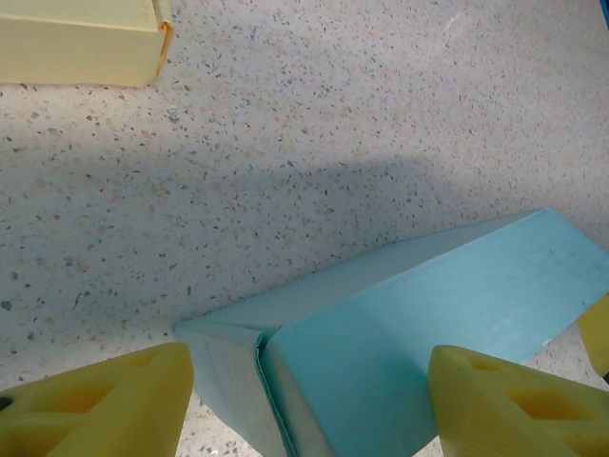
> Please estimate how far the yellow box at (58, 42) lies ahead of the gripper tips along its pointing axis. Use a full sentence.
The approach depth from the fingertips to the yellow box at (58, 42) is about 10.0cm.
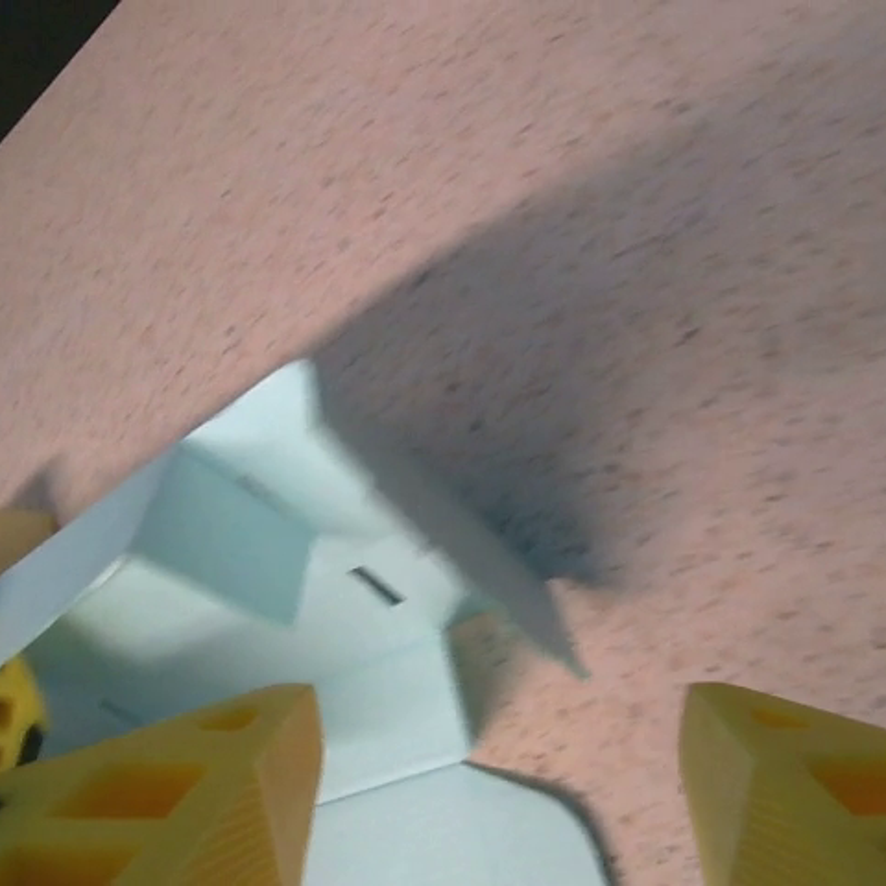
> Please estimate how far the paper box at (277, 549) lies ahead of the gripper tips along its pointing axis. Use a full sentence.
The approach depth from the fingertips to the paper box at (277, 549) is about 9.4cm.
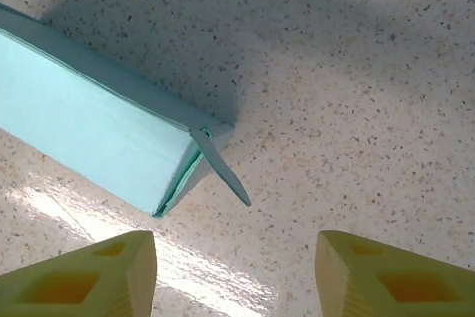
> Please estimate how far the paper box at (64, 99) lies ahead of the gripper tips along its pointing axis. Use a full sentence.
The approach depth from the fingertips to the paper box at (64, 99) is about 7.6cm.
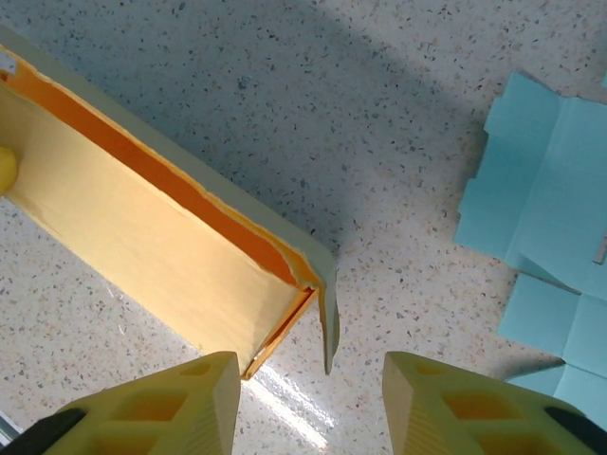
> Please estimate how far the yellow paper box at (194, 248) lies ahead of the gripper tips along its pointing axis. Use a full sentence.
The approach depth from the fingertips to the yellow paper box at (194, 248) is about 4.4cm.
